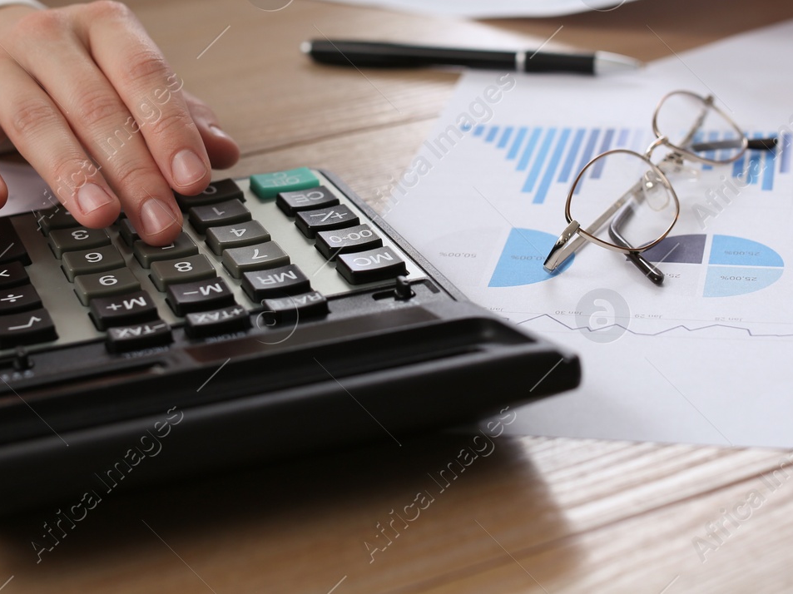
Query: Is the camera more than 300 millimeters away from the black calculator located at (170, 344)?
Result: Yes
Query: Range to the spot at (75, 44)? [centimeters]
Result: 60.1 centimeters
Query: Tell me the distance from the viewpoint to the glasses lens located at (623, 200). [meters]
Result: 0.563 meters
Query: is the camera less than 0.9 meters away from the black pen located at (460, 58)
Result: Yes
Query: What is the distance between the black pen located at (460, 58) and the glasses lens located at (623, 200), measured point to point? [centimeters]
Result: 15.9 centimeters
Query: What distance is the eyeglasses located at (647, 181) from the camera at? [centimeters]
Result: 57.4 centimeters
